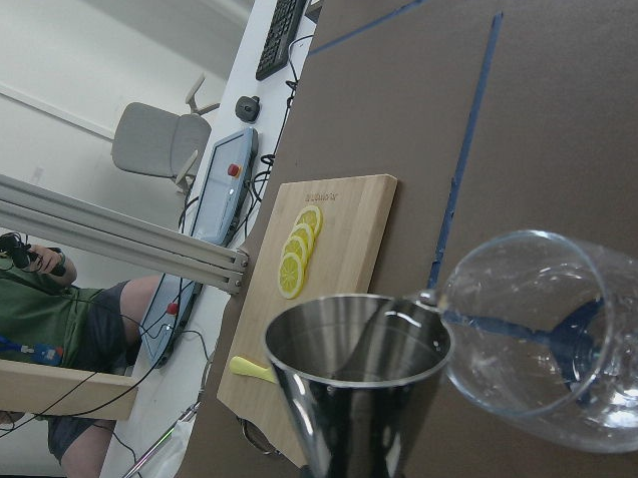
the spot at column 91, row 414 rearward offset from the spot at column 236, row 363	562 millimetres
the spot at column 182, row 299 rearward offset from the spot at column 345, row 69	426 millimetres
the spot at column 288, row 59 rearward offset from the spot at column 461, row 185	700 millimetres
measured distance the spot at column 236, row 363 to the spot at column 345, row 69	454 millimetres
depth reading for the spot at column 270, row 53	1221 millimetres
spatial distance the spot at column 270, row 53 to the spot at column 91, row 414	1044 millimetres
